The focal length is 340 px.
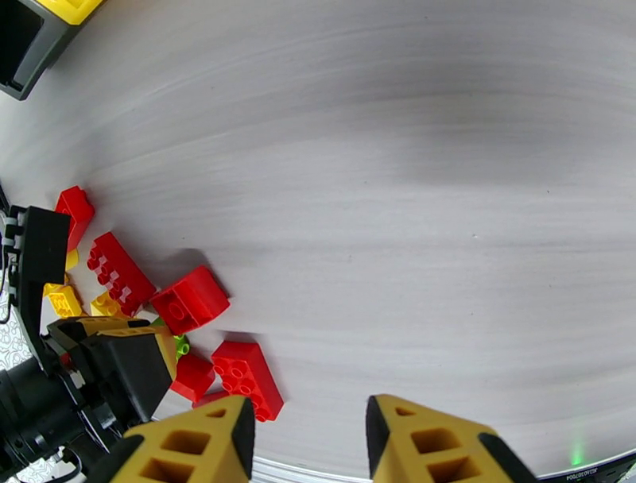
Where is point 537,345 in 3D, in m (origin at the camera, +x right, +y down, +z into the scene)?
(0.128, 0.058, 0.154)

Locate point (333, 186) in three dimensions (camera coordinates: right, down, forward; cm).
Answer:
(0.9, -2.8, 15.9)

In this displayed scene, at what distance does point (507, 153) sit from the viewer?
125 millimetres

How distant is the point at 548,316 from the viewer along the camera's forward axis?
0.476 feet

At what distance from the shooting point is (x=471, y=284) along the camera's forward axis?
0.155m

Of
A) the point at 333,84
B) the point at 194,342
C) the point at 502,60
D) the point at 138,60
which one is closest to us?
the point at 502,60

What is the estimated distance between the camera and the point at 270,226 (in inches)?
7.07

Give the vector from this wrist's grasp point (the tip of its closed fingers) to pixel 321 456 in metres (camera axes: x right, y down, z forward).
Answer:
(0.003, 0.144, 0.171)

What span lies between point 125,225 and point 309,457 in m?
0.260

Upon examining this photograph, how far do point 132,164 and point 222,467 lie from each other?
0.202 m

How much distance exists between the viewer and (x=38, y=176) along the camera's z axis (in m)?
0.253

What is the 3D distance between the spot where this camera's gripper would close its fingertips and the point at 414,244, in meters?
0.095

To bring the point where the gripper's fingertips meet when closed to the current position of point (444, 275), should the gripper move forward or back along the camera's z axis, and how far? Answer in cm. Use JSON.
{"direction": "forward", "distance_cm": 6.8}

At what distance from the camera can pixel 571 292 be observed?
135 millimetres

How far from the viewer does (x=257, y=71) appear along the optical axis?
5.77 inches

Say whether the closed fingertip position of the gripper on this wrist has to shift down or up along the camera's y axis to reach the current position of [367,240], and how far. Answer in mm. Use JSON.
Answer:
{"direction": "up", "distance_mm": 51}

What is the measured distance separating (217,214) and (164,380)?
11.1 centimetres

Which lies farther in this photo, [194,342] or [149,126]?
[194,342]

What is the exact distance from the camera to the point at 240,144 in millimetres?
166

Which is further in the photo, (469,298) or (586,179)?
(469,298)

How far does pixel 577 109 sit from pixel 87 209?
32.8 centimetres

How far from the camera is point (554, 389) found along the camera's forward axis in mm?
159

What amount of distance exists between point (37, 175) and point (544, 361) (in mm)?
471

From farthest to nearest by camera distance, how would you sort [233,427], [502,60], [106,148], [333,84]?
[106,148], [333,84], [502,60], [233,427]

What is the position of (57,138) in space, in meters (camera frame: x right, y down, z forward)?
(-0.234, -0.097, 0.218)

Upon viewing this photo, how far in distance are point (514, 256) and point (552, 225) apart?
1.00 inches

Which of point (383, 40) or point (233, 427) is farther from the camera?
point (383, 40)
